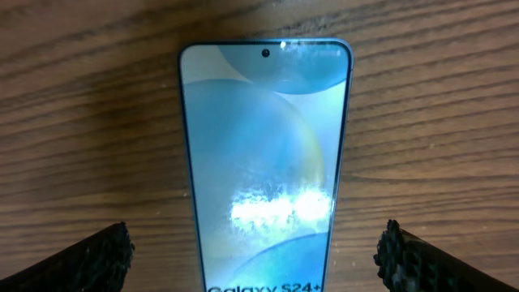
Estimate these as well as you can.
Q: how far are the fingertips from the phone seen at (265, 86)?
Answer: 6.3 cm
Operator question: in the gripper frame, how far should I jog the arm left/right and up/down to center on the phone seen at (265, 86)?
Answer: 0.3 cm right / 4.5 cm up
